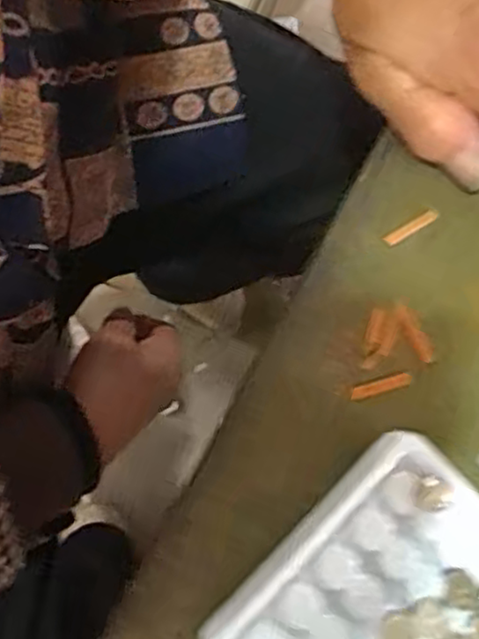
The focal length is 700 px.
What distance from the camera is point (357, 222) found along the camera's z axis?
0.265m

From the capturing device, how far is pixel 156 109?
0.400 metres

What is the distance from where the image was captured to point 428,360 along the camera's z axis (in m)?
0.259

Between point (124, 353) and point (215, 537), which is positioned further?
point (124, 353)

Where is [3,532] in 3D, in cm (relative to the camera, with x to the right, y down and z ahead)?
(-11.2, 10.1, 33.3)

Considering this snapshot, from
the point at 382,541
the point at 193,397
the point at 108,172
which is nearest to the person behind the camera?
the point at 382,541

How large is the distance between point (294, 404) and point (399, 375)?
0.130ft

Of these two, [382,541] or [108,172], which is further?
[108,172]

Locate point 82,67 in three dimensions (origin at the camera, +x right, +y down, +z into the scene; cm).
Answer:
(-8.1, -13.0, 34.8)

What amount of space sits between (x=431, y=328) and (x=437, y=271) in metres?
0.021

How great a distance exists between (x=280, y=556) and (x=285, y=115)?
0.991 feet

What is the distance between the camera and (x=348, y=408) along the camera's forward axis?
0.254 metres

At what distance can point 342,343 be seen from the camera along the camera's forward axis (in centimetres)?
25.5

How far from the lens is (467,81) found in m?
0.246

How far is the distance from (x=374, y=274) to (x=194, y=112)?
199mm

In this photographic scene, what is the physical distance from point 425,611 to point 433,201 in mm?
143

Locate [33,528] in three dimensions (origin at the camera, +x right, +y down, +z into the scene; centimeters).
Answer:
(-11.2, 11.3, 38.2)

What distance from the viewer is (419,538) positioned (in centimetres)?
23.0

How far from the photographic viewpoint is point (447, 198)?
271 mm

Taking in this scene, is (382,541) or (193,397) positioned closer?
(382,541)

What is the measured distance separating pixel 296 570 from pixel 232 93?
0.932 ft

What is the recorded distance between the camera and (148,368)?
1.395 ft

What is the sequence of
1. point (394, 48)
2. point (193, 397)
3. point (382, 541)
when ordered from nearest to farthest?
1. point (382, 541)
2. point (394, 48)
3. point (193, 397)
